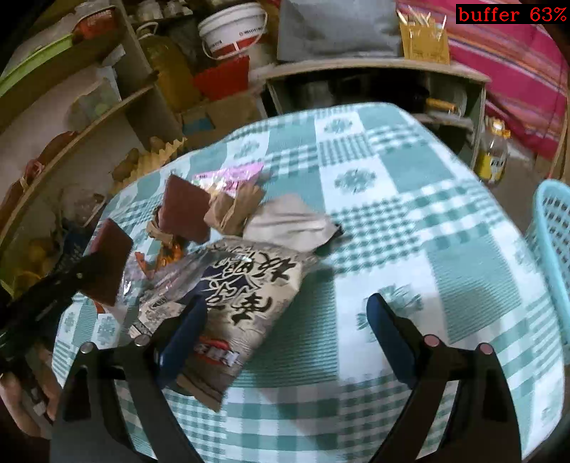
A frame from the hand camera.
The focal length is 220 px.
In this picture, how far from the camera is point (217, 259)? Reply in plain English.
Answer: Roughly 15.4 cm.
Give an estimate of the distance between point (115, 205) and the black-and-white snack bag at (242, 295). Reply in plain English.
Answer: approx 50.1 cm
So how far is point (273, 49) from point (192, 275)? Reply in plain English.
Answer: About 98.2 cm, straight-line.
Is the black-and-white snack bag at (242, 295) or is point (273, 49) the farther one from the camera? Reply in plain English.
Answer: Point (273, 49) is farther.
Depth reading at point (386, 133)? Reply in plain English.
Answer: Maybe 27.5 cm.
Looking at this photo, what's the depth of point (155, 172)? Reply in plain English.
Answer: It's 40.2 cm away.
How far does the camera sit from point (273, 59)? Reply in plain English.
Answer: The depth is 71.7 cm.
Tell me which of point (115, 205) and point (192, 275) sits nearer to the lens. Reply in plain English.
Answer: The nearer one is point (192, 275).
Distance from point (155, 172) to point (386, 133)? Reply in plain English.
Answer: Looks like 44.6 cm.
